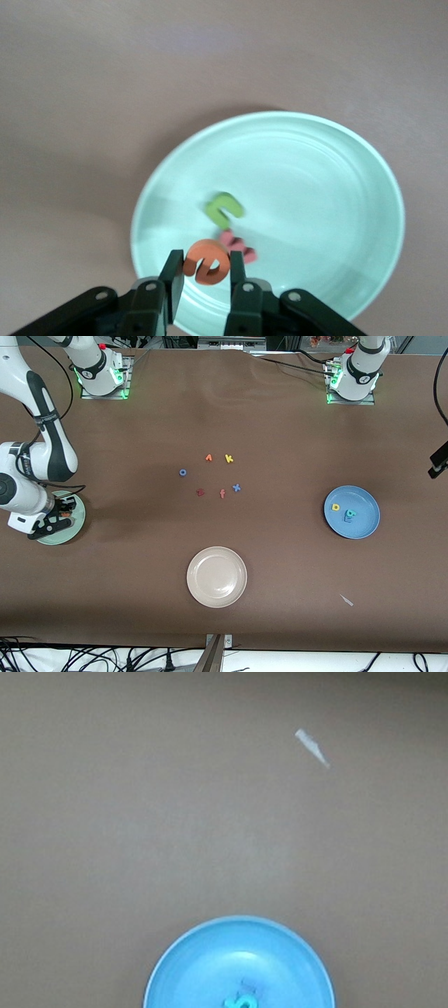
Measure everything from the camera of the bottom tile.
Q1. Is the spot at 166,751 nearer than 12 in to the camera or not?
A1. no

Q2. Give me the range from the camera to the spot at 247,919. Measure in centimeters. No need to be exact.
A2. 56 cm

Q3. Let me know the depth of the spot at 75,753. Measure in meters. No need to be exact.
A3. 0.61 m

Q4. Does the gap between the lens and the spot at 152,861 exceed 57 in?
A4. no

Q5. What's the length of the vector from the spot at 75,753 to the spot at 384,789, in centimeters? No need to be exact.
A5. 35 cm

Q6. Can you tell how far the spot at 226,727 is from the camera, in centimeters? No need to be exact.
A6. 62 cm

